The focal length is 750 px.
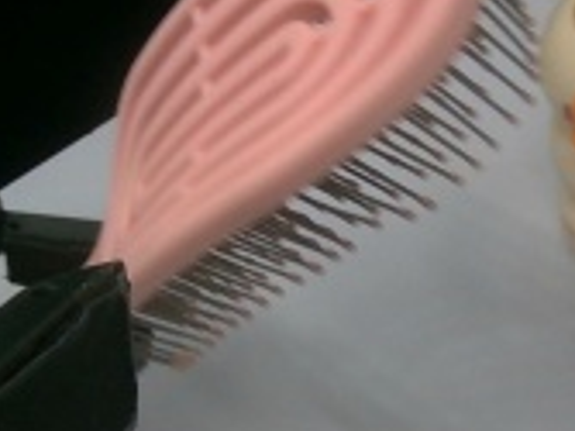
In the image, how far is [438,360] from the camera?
278mm

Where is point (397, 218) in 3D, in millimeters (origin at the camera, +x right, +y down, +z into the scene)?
(52, 2, 343)

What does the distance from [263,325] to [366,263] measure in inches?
2.07

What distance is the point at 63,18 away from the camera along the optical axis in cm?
108.6

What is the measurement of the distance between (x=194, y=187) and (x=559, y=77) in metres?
0.147

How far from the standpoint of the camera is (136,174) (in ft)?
0.539

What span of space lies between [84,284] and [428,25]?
59 millimetres

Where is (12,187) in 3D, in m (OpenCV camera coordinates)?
(-0.167, -0.016, 0.485)

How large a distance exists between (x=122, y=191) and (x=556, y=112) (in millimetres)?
161

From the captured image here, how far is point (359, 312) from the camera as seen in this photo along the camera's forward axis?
1.018 ft

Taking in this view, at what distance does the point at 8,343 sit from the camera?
7.3 centimetres

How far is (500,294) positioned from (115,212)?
17.5 cm

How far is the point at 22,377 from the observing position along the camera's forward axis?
6.9cm

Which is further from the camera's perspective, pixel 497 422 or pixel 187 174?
pixel 497 422

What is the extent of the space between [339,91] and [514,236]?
219 mm

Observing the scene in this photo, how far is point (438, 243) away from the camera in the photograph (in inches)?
12.72

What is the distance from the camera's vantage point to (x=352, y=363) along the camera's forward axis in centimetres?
29.2

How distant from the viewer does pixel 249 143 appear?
0.410ft

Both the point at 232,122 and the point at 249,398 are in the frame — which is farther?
the point at 249,398

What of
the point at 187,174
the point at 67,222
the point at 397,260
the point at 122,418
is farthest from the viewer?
the point at 397,260

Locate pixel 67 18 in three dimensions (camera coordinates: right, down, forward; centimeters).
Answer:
(-29.8, -26.8, 109.0)

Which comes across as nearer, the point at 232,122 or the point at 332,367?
the point at 232,122

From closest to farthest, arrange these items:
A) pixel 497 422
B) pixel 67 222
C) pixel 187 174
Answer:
pixel 187 174
pixel 67 222
pixel 497 422
